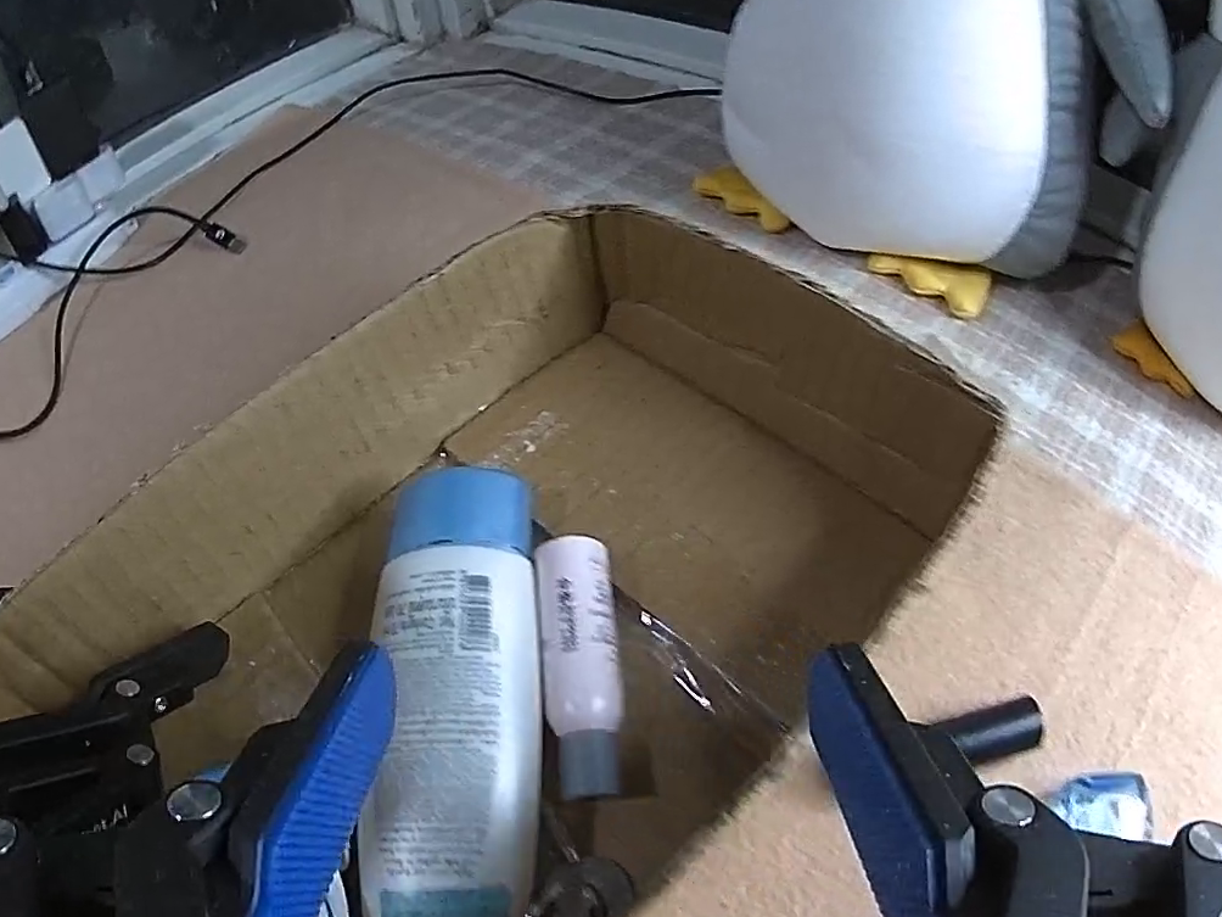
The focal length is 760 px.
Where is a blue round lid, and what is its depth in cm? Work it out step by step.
Pixel: (457, 504)
Opposite edges: (395, 515), (530, 509)
Apparent span = sqrt((530 - 395)^2 + (515 - 509)^2) = 135 px
Physical span: about 4.0 cm
Distance from the camera = focal length * physical span / apparent span = 760 * 4.0 / 135 = 22.5 cm
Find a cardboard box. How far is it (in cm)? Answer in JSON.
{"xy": [767, 460], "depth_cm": 24.3}
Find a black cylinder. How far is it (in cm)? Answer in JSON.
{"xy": [984, 736], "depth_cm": 16.9}
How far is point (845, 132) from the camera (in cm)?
26.5
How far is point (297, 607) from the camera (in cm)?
22.8
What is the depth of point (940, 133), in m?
0.244
